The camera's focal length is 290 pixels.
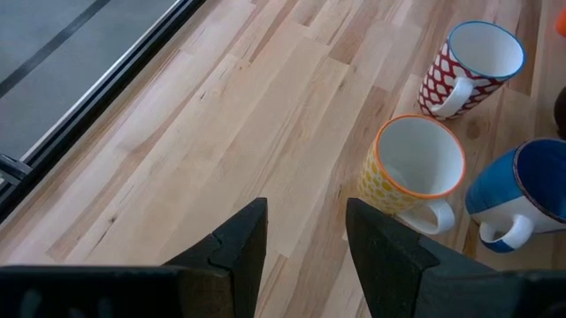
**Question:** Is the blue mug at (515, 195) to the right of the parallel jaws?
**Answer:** yes

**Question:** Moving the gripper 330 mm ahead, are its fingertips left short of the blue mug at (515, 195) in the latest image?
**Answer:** no

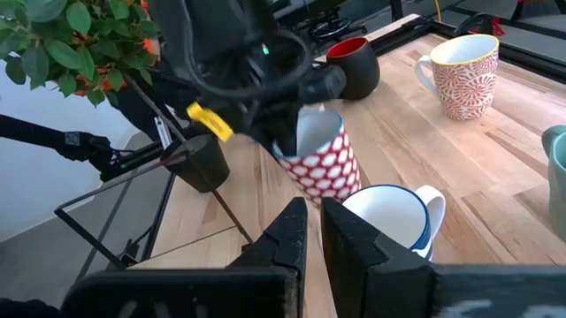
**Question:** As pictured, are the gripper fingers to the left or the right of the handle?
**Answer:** left

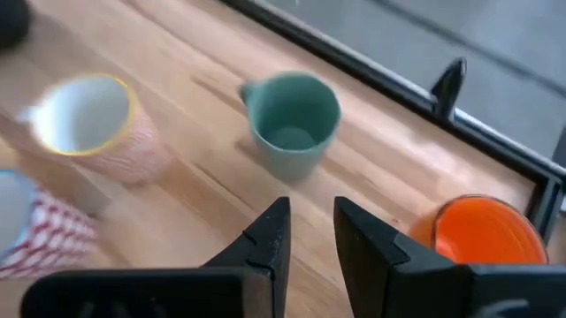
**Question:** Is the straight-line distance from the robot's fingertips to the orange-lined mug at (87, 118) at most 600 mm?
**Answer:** yes

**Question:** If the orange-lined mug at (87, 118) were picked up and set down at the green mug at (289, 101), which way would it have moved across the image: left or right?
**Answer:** right

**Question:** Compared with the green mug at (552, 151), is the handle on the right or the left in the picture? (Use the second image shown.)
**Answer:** left

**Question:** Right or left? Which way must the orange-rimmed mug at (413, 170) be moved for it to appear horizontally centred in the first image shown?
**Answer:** left

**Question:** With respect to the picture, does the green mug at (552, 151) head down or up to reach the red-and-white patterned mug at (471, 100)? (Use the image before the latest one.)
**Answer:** up

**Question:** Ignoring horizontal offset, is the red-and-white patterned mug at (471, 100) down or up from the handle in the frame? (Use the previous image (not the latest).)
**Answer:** up

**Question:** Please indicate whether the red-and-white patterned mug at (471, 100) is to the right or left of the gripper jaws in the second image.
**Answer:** right

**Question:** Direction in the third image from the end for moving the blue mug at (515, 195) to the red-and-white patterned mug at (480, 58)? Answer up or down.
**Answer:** up

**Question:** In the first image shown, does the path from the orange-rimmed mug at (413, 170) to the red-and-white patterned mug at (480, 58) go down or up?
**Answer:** up

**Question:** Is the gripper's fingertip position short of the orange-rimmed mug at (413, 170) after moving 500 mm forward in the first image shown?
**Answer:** no

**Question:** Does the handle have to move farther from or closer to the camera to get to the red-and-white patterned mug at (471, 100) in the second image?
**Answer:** farther

